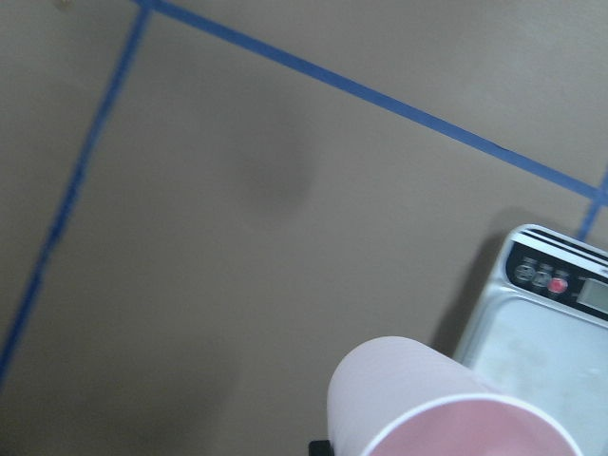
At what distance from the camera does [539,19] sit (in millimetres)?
351

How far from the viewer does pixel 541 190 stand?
0.364 meters

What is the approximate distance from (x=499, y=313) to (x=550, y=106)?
17.2cm

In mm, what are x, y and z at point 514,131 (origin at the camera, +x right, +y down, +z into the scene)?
(170, -80, 358)

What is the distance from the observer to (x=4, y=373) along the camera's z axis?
358 millimetres

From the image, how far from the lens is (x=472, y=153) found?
14.11 inches

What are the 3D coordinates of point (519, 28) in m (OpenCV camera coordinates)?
(0.171, -0.161, 0.351)

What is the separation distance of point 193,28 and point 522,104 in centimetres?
26.8

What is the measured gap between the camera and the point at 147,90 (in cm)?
34.2

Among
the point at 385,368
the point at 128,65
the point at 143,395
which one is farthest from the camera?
the point at 143,395

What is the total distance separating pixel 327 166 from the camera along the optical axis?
0.354 m

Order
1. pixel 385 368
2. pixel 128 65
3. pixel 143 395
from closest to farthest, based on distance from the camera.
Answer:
1. pixel 385 368
2. pixel 128 65
3. pixel 143 395

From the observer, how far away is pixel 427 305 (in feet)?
1.212

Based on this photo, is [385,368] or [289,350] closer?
[385,368]

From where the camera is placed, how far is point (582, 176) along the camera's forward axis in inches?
14.35

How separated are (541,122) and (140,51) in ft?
1.062

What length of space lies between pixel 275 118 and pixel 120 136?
0.401 ft

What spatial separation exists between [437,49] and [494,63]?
0.156 ft

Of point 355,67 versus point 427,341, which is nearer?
point 355,67

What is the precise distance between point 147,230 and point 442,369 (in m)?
0.256

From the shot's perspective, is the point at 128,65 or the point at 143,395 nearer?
the point at 128,65

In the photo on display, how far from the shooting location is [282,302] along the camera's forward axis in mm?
363

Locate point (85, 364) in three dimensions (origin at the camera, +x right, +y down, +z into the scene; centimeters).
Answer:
(-17.8, 10.9, 36.0)
